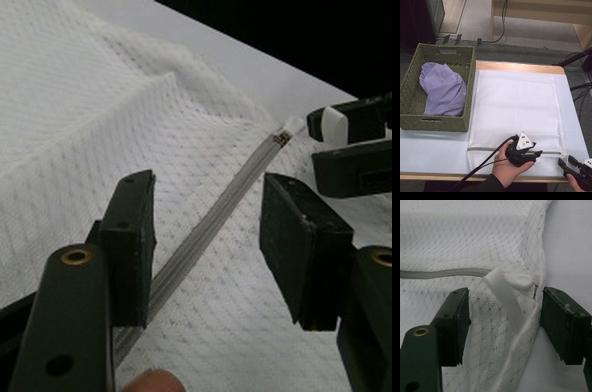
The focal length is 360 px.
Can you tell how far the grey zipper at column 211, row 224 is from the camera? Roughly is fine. 157 mm
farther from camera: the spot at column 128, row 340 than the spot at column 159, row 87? Nope
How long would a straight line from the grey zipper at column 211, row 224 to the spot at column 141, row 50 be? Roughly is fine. 145 mm
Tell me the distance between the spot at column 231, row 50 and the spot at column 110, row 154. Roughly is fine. 161 mm
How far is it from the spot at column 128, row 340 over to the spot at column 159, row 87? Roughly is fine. 152 mm
